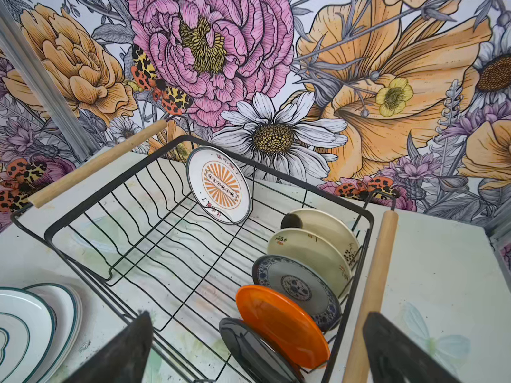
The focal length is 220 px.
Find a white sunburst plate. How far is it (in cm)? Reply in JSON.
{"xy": [216, 179], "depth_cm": 48.3}
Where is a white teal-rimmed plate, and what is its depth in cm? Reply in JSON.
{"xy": [4, 319], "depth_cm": 37.2}
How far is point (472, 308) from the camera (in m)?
0.405
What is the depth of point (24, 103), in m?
0.571
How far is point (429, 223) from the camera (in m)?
0.524
